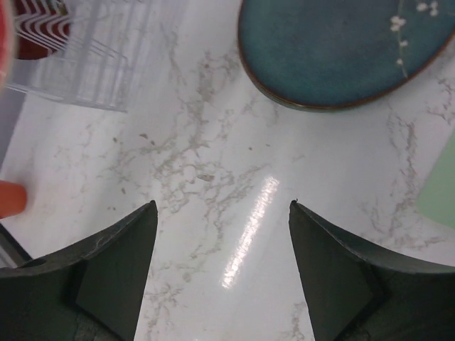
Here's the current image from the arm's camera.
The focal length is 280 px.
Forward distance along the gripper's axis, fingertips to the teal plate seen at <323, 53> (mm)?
Something like 209 millimeters.
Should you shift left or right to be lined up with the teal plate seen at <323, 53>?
It's right for the teal plate seen at <323, 53>.
